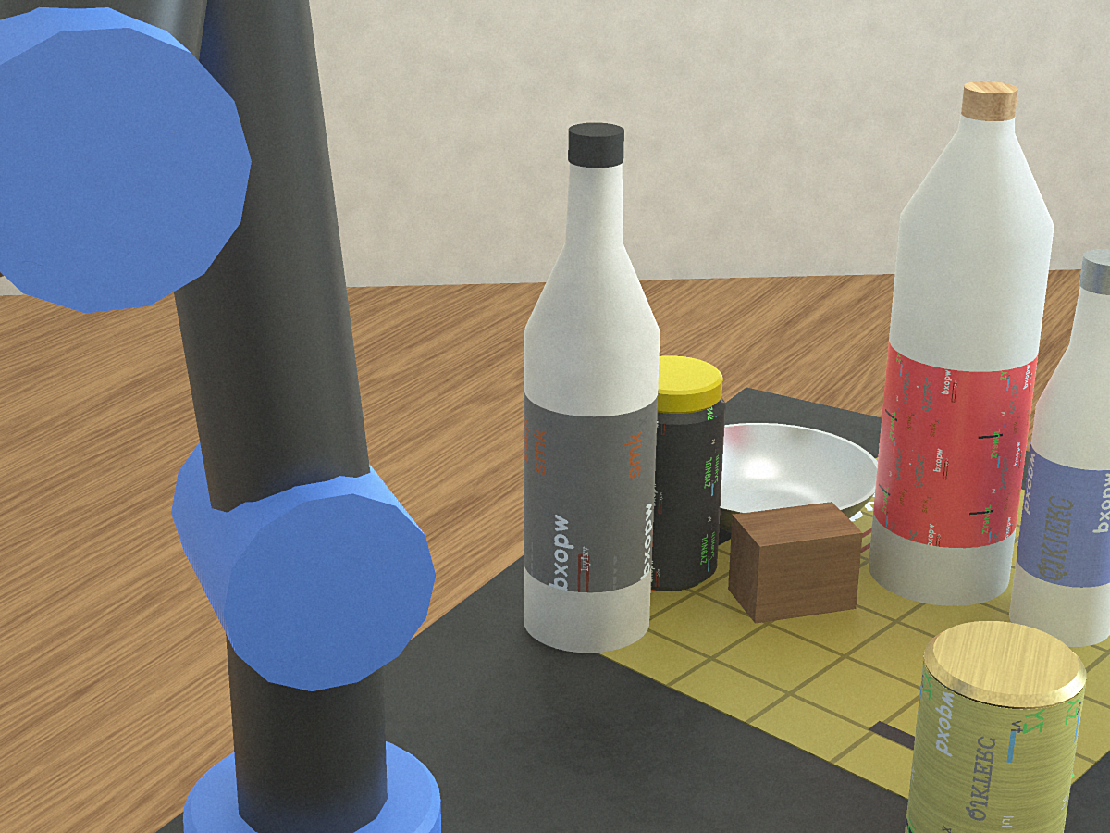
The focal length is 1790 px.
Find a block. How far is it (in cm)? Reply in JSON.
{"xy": [795, 562], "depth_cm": 106.9}
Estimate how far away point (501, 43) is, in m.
3.75
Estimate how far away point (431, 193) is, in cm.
386.3
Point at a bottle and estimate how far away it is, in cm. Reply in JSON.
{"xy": [961, 364], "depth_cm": 103.8}
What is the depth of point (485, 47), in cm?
374.9
